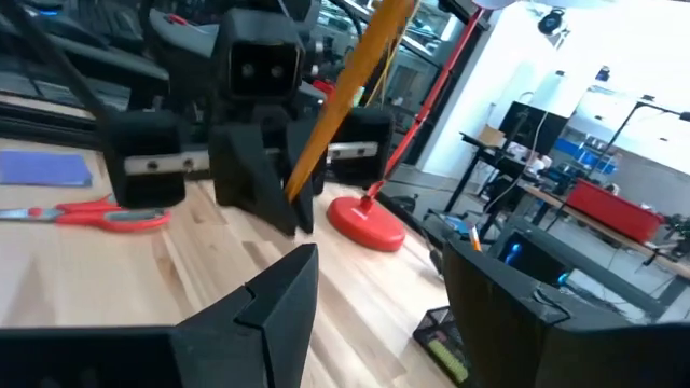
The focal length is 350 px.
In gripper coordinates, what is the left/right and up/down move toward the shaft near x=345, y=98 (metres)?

0.013 to the left, then 0.045 up

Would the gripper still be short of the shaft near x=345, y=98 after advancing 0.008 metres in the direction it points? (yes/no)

Yes.

